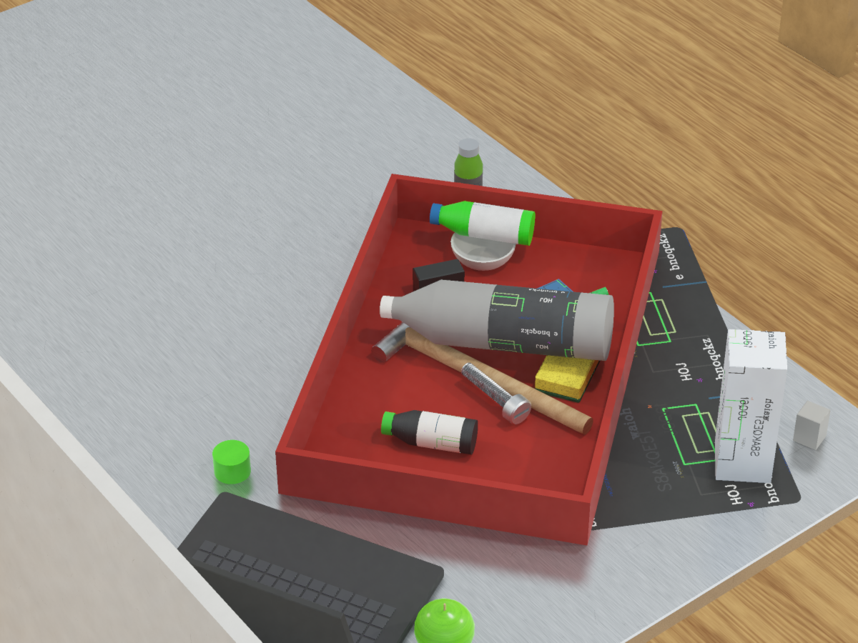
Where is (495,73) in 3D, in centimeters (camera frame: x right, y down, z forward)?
(16.0, -60.0, 503.8)

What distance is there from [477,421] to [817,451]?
44.6 cm

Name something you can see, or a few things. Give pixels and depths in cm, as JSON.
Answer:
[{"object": "laptop", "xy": [307, 571], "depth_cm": 253.9}, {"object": "hammer", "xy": [500, 378], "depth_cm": 278.0}]

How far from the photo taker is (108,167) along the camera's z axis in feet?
10.472

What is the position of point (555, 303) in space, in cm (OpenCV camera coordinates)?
(16.8, -2.3, 275.0)

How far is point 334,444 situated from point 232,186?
59.5cm

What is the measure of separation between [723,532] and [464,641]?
0.391 m

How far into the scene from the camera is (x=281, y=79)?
3.372 meters

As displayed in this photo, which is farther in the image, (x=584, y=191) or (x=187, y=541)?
(x=584, y=191)

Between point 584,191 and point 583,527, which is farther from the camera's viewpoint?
point 584,191

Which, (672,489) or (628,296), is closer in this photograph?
(672,489)

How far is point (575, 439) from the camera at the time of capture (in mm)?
2726

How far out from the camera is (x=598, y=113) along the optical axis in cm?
490.8

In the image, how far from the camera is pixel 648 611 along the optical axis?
2.503 metres

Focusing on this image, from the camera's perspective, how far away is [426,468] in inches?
105.75

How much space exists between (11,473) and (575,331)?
0.768 meters

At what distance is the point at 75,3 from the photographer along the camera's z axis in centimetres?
355.1

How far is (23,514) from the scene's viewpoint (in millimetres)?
2442
